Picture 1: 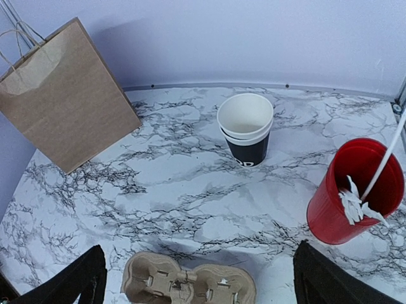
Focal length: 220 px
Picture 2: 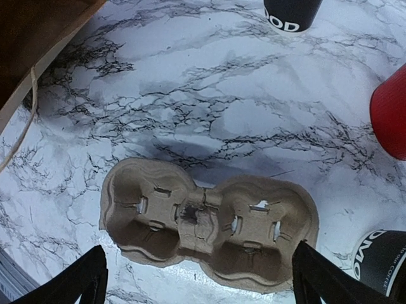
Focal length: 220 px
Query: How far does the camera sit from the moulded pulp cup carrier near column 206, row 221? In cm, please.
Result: 18.4 cm
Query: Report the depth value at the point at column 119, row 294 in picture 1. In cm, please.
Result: 32.9 cm
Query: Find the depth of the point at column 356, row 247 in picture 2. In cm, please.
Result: 18.5 cm
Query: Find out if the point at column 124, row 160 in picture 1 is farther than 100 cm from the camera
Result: No
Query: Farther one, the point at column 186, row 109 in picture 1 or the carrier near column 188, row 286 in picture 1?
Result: The point at column 186, row 109 in picture 1
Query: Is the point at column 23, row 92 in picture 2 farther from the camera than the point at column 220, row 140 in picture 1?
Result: No
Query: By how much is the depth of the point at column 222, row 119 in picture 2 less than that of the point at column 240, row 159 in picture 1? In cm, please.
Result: 13.9 cm
